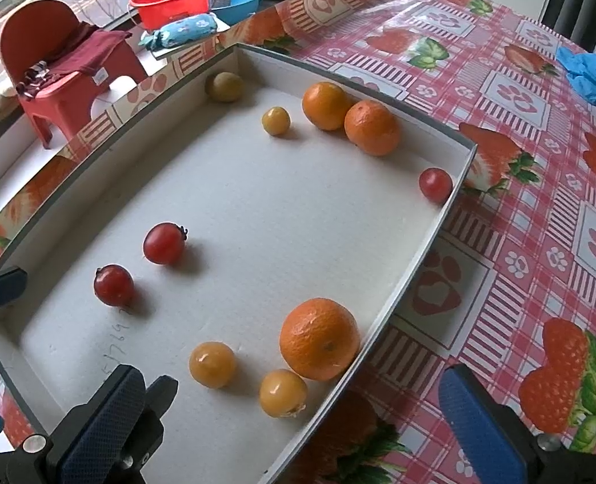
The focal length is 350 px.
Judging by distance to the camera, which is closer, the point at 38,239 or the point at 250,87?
the point at 38,239

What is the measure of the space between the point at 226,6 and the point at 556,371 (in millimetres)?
1680

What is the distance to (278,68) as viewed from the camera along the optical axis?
0.849ft

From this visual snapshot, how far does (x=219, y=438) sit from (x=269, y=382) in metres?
0.04

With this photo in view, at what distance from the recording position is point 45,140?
105.5 cm

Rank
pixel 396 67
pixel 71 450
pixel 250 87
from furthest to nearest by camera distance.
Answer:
pixel 396 67, pixel 250 87, pixel 71 450

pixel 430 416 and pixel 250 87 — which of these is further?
pixel 250 87

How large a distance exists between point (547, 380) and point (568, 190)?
0.17 m

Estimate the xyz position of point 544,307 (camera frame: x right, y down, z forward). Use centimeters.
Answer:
(16.0, 3.9, 18.4)

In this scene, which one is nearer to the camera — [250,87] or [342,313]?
[342,313]

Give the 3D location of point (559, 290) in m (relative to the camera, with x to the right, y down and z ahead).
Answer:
(0.178, 0.029, 0.189)

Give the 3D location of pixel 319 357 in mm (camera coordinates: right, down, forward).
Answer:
(9, 50, 146)

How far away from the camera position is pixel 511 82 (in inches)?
11.96

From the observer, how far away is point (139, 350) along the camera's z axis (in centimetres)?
17.3

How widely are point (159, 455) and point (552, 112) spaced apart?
1.462 ft

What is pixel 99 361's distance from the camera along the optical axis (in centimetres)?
16.9

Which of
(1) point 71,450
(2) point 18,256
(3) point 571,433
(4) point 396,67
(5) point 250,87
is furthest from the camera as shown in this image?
(4) point 396,67

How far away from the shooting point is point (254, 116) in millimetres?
260

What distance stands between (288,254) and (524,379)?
0.528 feet

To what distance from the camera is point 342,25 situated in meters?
0.35

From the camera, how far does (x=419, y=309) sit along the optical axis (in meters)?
0.19

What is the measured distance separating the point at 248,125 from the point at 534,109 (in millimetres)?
283

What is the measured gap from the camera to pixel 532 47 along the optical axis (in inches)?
14.14
